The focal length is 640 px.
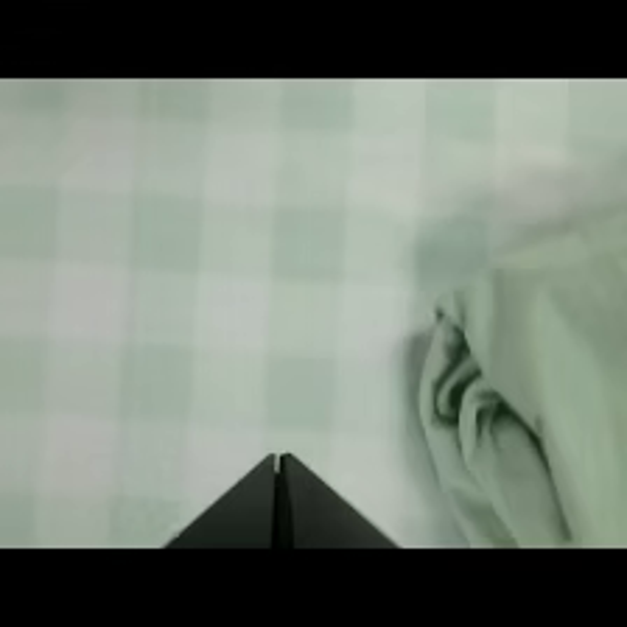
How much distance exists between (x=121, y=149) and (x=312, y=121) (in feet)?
0.36

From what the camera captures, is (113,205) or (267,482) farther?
(113,205)

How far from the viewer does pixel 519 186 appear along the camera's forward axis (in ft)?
1.20

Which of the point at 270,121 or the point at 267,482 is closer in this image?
the point at 267,482

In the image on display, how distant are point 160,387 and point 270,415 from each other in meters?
0.06

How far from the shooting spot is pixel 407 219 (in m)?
0.36

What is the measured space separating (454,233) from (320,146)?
0.299ft

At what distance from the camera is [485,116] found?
1.206 feet

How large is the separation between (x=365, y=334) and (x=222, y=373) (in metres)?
0.08

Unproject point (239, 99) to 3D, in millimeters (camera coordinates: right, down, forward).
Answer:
(-19, -143, 368)

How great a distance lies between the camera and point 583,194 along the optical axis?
36.5 cm

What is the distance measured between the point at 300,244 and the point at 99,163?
12.4 cm

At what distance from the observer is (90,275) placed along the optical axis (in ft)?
1.19

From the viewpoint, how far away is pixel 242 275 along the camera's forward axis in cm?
36.3

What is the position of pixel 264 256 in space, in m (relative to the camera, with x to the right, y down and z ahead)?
(-0.004, -0.052, 0.363)

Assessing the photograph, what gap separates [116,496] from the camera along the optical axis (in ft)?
1.16

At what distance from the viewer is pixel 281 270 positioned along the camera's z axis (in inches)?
14.29

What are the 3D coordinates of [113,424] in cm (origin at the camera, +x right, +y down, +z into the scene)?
(-8.8, 4.2, 35.7)

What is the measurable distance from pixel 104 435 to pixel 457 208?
23.6 centimetres

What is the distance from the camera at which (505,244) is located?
36.3cm
